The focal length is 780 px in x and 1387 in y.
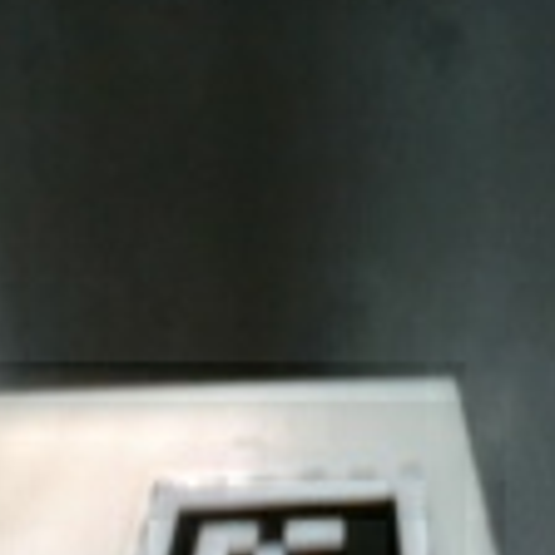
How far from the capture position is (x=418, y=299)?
0.136 metres

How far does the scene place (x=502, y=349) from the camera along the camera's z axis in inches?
5.37

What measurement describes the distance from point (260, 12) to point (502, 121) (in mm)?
42

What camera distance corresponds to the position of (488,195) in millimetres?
131

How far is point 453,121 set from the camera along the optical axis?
129 mm

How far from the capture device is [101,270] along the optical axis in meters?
0.139

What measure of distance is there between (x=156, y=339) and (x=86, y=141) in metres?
0.022

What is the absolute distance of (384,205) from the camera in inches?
5.24

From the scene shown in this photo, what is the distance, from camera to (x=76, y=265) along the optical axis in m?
0.139

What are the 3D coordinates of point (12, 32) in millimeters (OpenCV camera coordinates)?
(-43, -22, 132)

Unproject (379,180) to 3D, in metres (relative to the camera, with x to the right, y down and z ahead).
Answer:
(0.017, -0.009, 0.132)

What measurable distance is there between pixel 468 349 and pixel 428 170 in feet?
0.066

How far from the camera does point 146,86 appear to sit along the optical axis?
132 millimetres

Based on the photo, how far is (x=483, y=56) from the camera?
12.7 cm

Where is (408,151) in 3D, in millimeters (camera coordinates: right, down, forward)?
(22, -12, 131)

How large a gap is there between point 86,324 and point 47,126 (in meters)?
0.020
